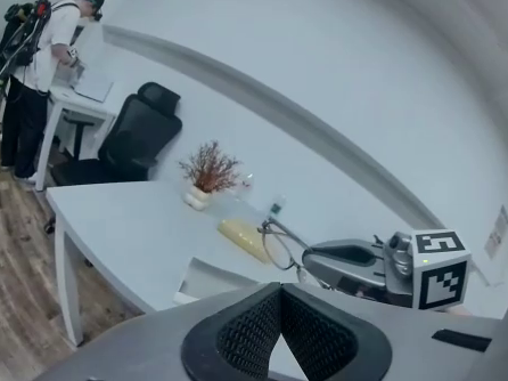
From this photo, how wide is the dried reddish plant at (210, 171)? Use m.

0.202m.

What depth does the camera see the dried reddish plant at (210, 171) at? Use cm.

60.8cm.

